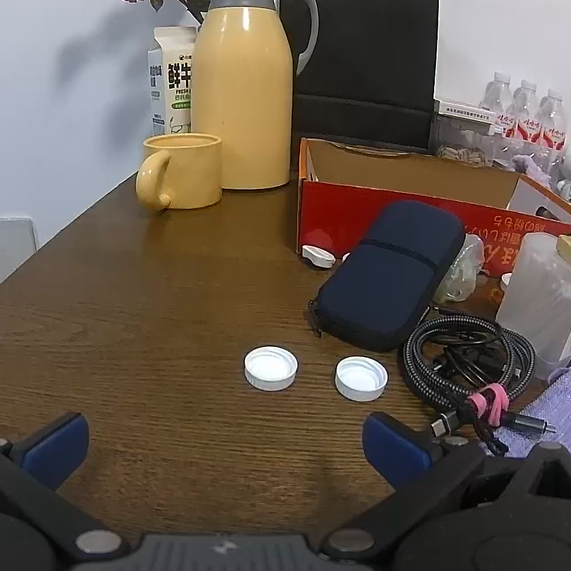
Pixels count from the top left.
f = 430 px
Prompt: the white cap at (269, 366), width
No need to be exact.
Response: 3 cm.

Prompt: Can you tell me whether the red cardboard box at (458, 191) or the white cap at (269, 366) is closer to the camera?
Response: The white cap.

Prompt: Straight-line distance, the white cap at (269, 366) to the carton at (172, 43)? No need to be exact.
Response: 53 cm.

